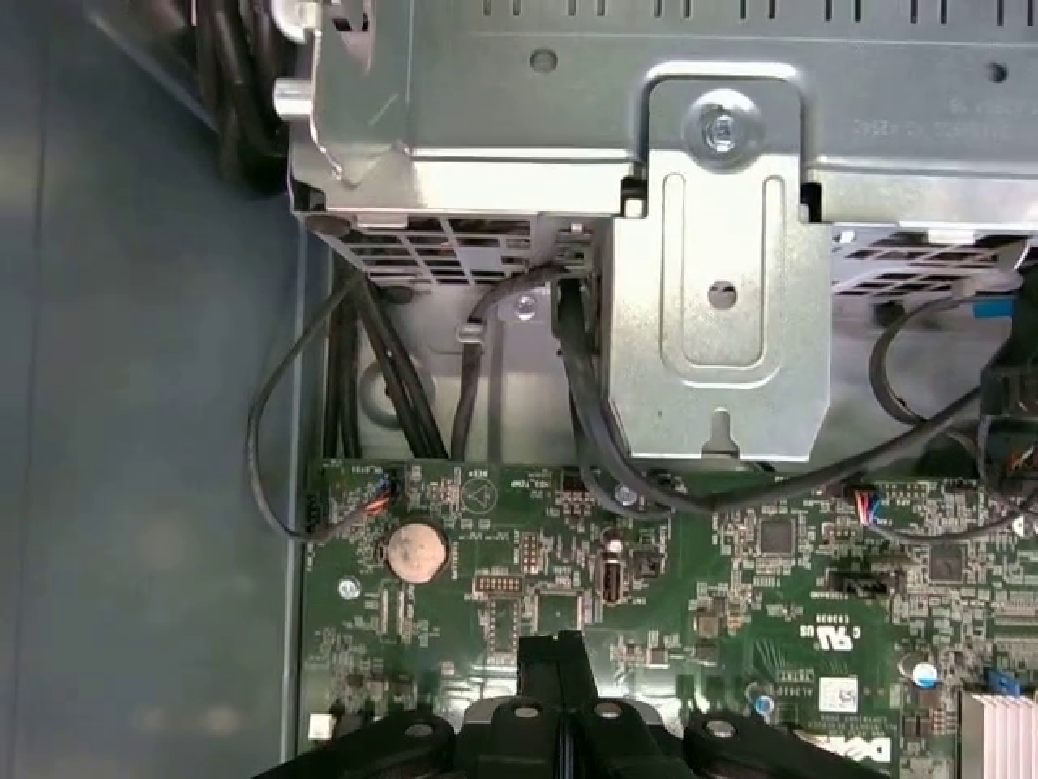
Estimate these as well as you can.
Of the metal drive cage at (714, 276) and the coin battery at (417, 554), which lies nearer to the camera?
Should be the metal drive cage.
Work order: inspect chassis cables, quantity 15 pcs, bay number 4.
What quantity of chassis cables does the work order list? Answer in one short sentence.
The work order lists 15 pcs.
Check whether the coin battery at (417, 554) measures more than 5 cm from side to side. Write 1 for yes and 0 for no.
0
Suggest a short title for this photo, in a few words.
Gripper above an open computer case
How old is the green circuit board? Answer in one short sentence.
I can't tell the board's age from this photo.
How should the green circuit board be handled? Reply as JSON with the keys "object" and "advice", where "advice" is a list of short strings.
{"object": "green circuit board", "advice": ["disconnect the power first", "ground yourself against static", "hold it by the edges", "unplug attached cables gently"]}
